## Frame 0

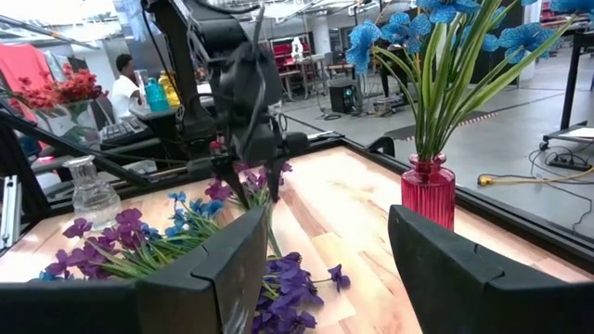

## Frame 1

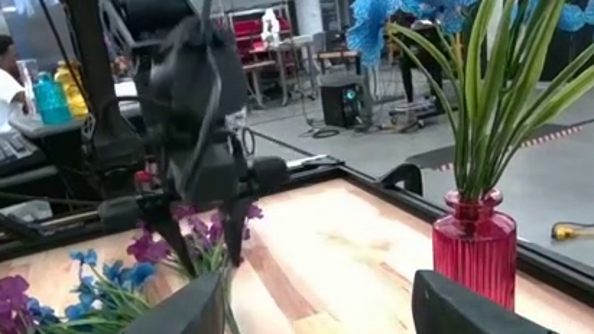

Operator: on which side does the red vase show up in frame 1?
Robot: Right
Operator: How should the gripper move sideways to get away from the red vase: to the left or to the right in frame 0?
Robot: Left
